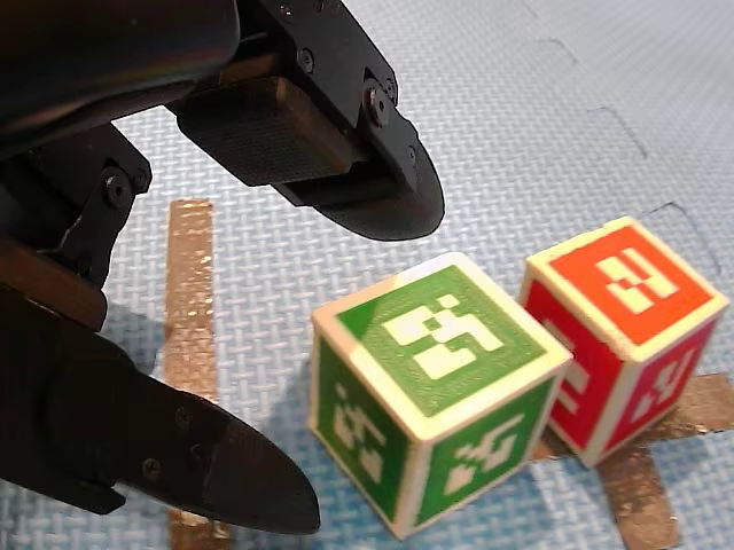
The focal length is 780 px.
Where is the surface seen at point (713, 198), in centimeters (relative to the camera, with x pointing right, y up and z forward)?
(13.7, 4.0, 22.9)

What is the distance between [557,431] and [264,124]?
0.305 ft

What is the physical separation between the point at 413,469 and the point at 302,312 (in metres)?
0.071

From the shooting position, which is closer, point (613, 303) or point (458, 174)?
point (613, 303)

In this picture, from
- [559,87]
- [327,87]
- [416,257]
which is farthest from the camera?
[559,87]

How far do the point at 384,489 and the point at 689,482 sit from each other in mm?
73

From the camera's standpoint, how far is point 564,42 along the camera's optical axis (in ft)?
0.998

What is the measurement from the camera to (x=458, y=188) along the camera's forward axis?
22.7 centimetres

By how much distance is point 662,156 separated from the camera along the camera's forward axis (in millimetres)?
245

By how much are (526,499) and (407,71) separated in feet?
0.587

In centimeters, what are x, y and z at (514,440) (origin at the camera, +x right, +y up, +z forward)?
(3.8, -2.3, 14.3)

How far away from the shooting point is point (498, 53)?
292mm

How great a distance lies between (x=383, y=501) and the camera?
14.3cm

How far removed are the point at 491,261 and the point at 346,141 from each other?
9.1cm

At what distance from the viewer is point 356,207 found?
14.2 centimetres

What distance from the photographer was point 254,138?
11.7 centimetres

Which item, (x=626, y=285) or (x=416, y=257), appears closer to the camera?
(x=626, y=285)

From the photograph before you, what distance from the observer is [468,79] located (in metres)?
0.275

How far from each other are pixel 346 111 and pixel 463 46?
0.655 ft

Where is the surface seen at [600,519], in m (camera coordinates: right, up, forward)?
(0.060, -0.042, 0.148)

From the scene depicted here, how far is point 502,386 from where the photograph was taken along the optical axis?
128 millimetres

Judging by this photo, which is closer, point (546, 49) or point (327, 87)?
point (327, 87)

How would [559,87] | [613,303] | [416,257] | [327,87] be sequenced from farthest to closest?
[559,87] → [416,257] → [613,303] → [327,87]
